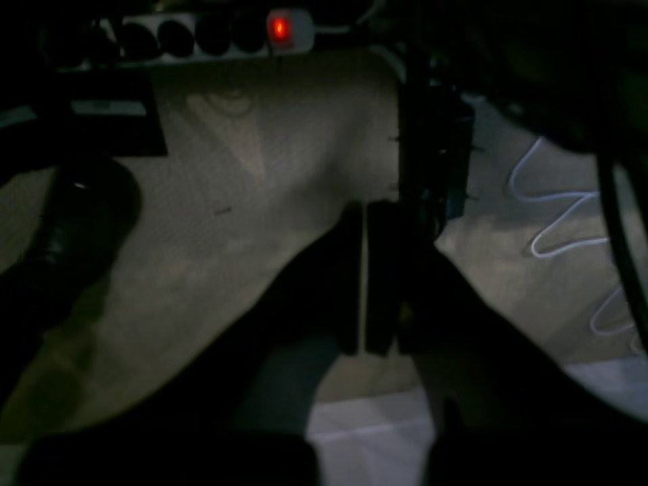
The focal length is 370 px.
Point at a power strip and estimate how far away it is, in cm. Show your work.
Position in the image: (205, 36)
Opposite edges: (103, 44), (314, 26)
Apparent span = √((314 − 103)² + (44 − 26)²) = 212 px
Actual span ≈ 25.9 cm
Distance from the camera = focal length × actual span ÷ apparent span = 370 × 25.9 ÷ 212 = 45.2 cm
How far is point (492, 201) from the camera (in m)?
0.817
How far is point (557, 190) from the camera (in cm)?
82.7
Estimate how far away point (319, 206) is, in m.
0.710
